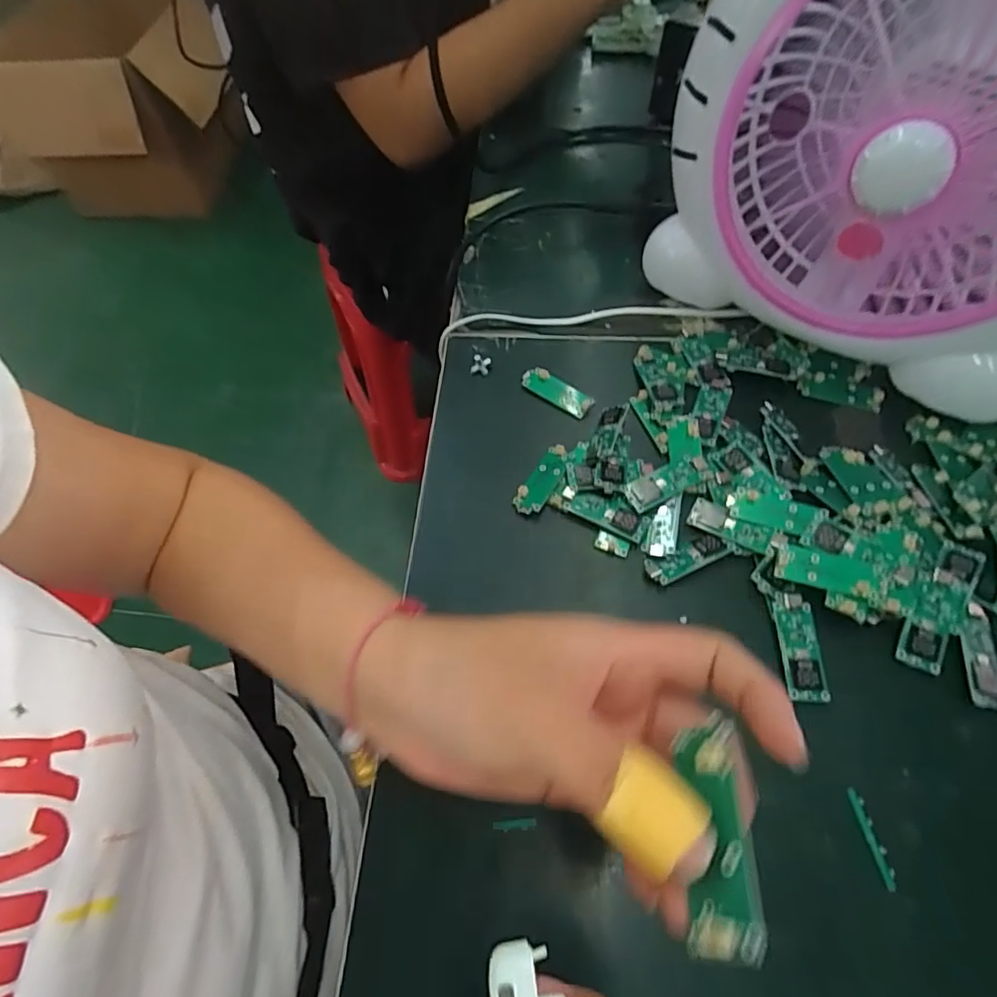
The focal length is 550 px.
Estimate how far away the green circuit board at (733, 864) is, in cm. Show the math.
Edge pixels: (714, 712), (733, 963)
Actual size ~ 6.1 cm
Apparent size = sqrt((733 - 714)**2 + (963 - 712)**2) = 252 px
Depth = focal length * actual size / apparent size = 550 * 6.1 / 252 = 13.3 cm
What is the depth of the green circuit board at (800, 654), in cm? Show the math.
Edge pixels: (787, 593), (810, 703)
Actual size ~ 5.6 cm
Apparent size = sqrt((810 - 787)**2 + (703 - 593)**2) = 112 px
Depth = focal length * actual size / apparent size = 550 * 5.6 / 112 = 27.5 cm
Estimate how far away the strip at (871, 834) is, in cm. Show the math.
Edge pixels: (850, 787), (895, 891)
Actual size ~ 4.9 cm
Apparent size = sqrt((895 - 850)**2 + (891 - 787)**2) = 113 px
Depth = focal length * actual size / apparent size = 550 * 4.9 / 113 = 23.8 cm
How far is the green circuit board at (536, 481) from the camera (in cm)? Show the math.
Edge pixels: (567, 453), (518, 513)
Actual size ~ 4.7 cm
Apparent size = sqrt((567 - 518)**2 + (513 - 453)**2) = 77 px
Depth = focal length * actual size / apparent size = 550 * 4.7 / 77 = 33.6 cm
